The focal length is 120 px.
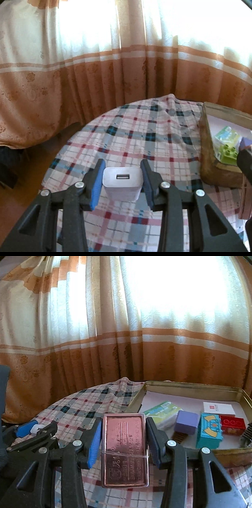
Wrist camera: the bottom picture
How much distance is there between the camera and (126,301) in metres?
0.511

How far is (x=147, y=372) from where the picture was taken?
1.956 ft

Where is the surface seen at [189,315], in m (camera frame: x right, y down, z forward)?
(0.286, -0.305, 0.421)

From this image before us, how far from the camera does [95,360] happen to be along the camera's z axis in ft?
2.486

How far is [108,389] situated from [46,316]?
46.78 inches

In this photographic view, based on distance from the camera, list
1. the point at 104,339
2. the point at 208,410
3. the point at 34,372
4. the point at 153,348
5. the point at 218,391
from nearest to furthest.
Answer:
1. the point at 208,410
2. the point at 218,391
3. the point at 153,348
4. the point at 104,339
5. the point at 34,372

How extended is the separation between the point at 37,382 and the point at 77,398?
894 millimetres

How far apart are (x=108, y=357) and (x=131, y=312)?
0.284 metres

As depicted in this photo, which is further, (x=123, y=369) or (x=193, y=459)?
(x=123, y=369)

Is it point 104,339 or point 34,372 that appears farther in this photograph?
point 34,372

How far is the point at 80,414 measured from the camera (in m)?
0.284

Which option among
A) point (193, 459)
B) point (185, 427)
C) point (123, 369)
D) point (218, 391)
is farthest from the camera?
point (123, 369)

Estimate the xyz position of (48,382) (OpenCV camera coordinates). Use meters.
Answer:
(-0.789, -0.011, 1.027)

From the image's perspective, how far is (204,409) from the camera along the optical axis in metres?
0.202

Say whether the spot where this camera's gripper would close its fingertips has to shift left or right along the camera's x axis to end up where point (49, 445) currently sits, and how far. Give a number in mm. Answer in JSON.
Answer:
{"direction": "left", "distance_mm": 69}

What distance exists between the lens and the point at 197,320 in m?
0.420

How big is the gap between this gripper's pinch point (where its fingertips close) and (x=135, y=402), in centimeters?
13.1

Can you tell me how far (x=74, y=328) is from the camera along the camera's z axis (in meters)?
0.785

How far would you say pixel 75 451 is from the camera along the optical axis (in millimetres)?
64

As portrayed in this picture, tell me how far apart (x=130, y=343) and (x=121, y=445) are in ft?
1.978

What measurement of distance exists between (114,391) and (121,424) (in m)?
0.266

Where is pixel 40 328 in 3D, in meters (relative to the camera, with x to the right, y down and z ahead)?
(-0.847, -0.549, 0.876)

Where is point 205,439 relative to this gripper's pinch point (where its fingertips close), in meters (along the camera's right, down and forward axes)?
(0.124, 0.040, 0.009)

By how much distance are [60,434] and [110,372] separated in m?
0.526

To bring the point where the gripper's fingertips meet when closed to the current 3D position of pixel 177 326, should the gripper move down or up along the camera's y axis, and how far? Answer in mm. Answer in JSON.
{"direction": "up", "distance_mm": 281}

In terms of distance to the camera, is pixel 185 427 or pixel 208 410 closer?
pixel 185 427

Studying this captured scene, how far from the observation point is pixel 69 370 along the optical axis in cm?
101.1
